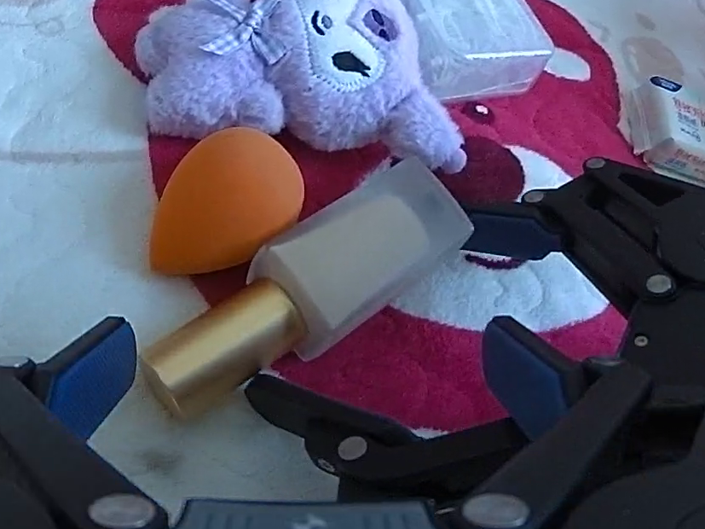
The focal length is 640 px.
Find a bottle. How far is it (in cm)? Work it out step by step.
Position in the image: (334, 270)
Endpoints: (266, 245), (338, 341)
Size in the image = √((338 − 266)² + (341 − 245)²) = 120 px
True size ≈ 3.4 cm
Depth = focal length × true size / size in the image = 640 × 3.4 / 120 = 18.1 cm
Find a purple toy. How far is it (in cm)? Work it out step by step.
Position in the image: (320, 58)
Endpoints: (154, 131), (417, 49)
Size in the image = √((417 − 154)² + (131 − 49)²) = 275 px
True size ≈ 9.7 cm
Depth = focal length × true size / size in the image = 640 × 9.7 / 275 = 22.6 cm
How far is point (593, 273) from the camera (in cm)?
17.3
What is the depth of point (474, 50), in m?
0.243
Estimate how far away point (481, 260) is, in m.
0.222
